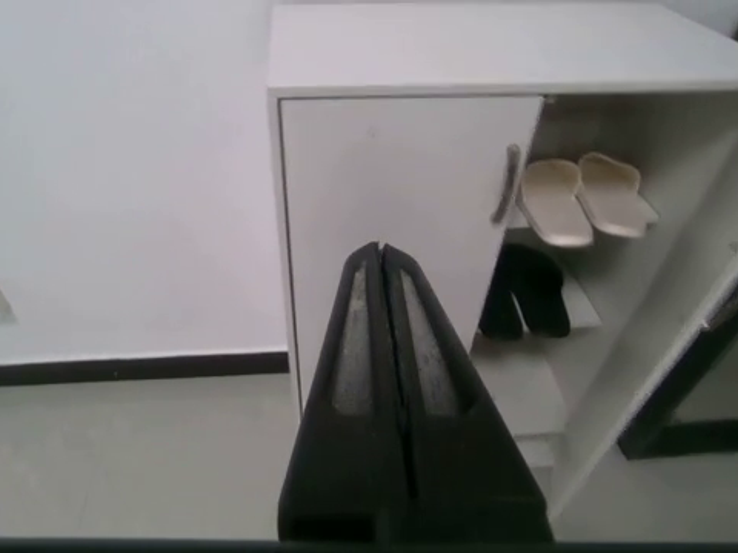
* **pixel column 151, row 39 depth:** 0.733 metres
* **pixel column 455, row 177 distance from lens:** 0.587 metres
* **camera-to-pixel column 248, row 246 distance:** 1.010 metres
